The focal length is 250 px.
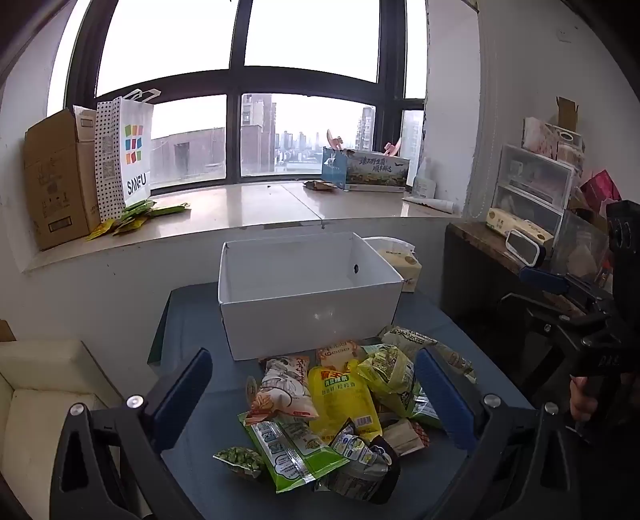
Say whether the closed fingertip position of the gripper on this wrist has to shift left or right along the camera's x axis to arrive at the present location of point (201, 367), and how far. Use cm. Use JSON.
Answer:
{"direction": "left", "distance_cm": 4.6}

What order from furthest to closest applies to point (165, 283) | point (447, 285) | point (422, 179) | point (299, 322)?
point (447, 285), point (422, 179), point (165, 283), point (299, 322)

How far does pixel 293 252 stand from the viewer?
522mm

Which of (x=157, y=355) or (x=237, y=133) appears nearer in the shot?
(x=157, y=355)

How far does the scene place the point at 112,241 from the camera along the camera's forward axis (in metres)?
0.441

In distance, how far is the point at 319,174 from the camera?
3.594ft

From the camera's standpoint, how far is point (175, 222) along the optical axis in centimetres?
54.0

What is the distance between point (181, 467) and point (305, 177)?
111.7 centimetres

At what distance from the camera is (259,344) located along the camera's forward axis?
0.365m

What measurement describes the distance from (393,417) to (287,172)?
104.3cm

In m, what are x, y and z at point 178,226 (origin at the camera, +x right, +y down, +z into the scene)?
(-0.329, -0.123, 0.516)

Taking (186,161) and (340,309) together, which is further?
(186,161)

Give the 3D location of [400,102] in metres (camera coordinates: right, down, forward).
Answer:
(0.409, -0.841, 0.909)

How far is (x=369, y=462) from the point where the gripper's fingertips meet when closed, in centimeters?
17.4

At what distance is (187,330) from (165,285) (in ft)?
0.546

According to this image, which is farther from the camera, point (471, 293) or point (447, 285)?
point (471, 293)

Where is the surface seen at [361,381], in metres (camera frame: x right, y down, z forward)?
(0.061, 0.135, 0.298)

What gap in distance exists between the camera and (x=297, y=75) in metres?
0.779

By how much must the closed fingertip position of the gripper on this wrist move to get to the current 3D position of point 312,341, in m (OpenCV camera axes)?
(-0.004, 0.071, 0.263)

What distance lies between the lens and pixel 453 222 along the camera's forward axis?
74.5cm

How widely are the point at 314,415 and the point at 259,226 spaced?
423mm

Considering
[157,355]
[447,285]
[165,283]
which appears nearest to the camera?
[165,283]

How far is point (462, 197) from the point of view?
0.735 m

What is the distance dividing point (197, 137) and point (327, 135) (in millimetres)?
555

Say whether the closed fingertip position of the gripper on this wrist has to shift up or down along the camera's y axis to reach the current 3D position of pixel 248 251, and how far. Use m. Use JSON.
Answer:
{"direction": "up", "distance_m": 0.087}

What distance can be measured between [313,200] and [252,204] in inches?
7.45

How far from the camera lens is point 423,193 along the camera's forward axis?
0.859 metres
